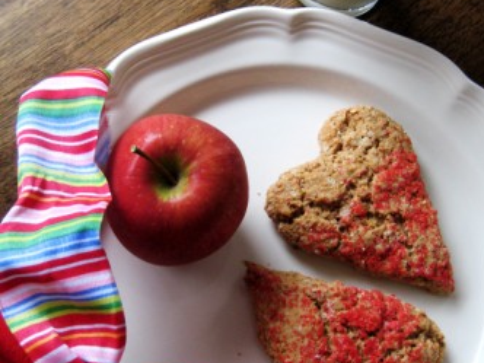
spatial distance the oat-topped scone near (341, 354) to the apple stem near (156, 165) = 13 cm
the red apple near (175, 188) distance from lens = 48 cm
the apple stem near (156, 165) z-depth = 48 cm
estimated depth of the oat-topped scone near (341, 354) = 50 cm
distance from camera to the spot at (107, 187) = 48 cm
